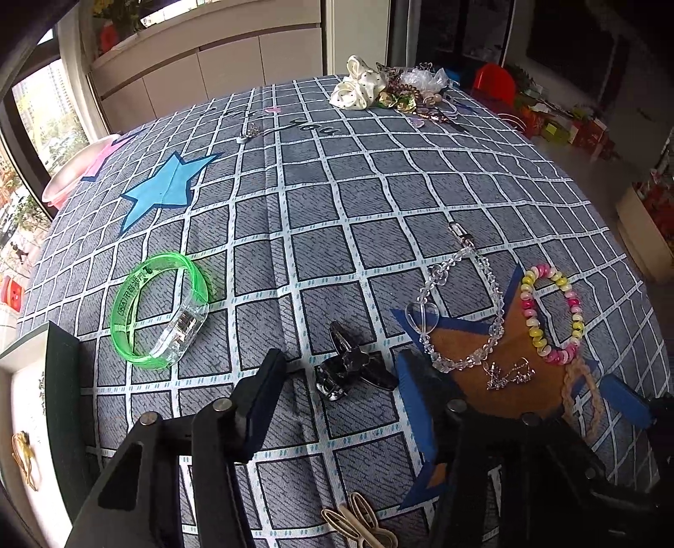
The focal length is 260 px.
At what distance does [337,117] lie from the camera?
260mm

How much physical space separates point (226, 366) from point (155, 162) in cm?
28.2

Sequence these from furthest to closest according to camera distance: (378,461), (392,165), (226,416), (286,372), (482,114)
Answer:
(482,114) > (392,165) > (286,372) > (378,461) > (226,416)

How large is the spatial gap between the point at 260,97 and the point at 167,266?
1.080 ft

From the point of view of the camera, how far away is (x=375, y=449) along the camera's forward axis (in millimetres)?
103

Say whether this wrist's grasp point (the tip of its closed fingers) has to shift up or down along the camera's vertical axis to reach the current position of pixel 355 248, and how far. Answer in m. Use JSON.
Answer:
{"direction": "up", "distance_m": 0.060}

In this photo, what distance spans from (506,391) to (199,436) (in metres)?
0.144

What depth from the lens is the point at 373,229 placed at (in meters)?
0.168

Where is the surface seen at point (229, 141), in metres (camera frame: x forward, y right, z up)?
(0.238, -0.124, 0.164)

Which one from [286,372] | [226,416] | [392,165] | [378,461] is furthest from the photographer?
[392,165]

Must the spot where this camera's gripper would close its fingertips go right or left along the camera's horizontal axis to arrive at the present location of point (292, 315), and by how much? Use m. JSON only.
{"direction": "left", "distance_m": 0.025}

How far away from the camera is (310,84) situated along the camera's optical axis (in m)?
0.344

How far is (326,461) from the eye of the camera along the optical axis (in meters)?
0.100

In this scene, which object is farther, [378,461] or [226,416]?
[378,461]

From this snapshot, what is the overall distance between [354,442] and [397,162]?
0.216 metres

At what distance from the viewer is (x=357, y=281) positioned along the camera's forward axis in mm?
148

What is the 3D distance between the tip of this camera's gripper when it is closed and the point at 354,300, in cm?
3.1

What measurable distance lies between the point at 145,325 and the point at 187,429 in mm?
102

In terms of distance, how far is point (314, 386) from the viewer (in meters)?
0.118

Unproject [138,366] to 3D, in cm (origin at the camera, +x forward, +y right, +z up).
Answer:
(11.8, -12.2, -4.7)

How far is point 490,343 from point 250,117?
360 mm

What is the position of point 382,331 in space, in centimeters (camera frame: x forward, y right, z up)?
(13.3, 2.2, -2.2)

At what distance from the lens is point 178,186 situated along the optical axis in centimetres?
20.1

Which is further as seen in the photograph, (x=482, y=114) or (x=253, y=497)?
(x=482, y=114)

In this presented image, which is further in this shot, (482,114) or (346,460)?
(482,114)

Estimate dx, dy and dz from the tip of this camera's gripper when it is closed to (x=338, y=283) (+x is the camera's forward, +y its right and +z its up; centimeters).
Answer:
(1.7, 0.0, 3.8)

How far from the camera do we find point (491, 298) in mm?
142
